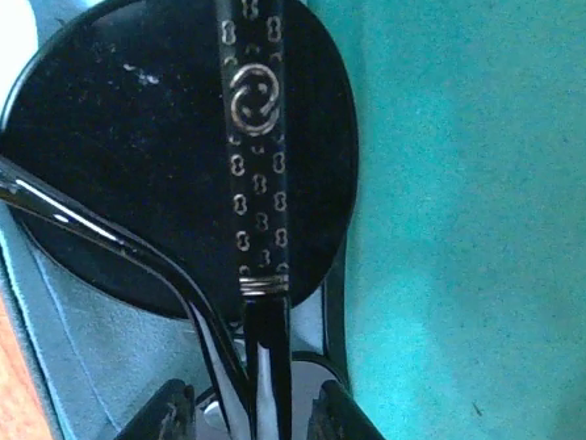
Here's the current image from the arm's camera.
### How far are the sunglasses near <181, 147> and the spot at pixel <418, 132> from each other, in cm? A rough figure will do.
About 4 cm

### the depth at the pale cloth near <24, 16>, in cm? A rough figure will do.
About 7 cm

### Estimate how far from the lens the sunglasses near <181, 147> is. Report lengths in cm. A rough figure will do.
About 8 cm

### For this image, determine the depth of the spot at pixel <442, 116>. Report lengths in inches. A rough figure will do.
About 4 in

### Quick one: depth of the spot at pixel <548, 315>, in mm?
About 87 mm

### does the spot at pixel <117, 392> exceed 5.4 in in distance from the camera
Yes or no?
No

